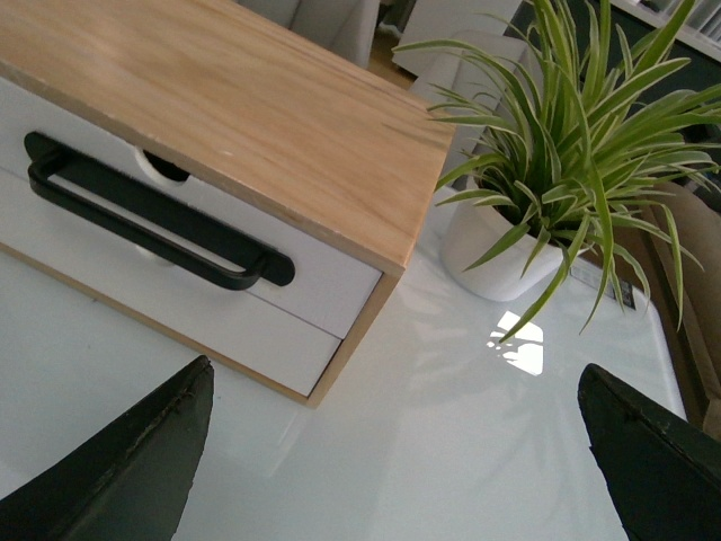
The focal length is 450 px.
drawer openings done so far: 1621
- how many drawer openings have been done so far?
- 1621 drawer openings
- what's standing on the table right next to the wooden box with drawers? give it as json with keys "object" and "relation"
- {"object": "potted plant", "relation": "next to the wooden box"}
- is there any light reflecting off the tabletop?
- yes, there's a bright patch of light reflecting off the glossy tabletop near the plant.
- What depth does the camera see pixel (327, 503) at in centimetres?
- 37.8 centimeters.
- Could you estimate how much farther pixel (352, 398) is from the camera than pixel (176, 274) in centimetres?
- 10.4 centimeters.
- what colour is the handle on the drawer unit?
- the handle is black.
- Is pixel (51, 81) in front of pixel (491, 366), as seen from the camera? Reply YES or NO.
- YES.
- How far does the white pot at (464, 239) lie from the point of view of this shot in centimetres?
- 58.3 centimeters.
